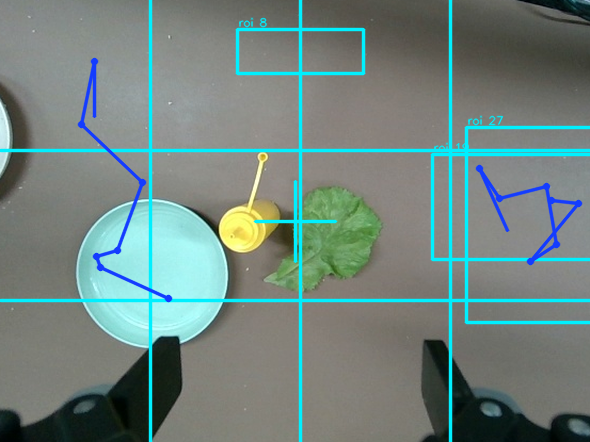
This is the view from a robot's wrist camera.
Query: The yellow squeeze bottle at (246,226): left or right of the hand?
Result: I'm going with left.
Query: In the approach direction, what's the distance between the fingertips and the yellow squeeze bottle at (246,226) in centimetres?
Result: Approx. 24.9cm.
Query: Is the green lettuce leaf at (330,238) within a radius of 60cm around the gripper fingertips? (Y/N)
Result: Y
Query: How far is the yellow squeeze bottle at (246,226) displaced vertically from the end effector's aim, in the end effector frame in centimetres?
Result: The yellow squeeze bottle at (246,226) is 0.4cm up.
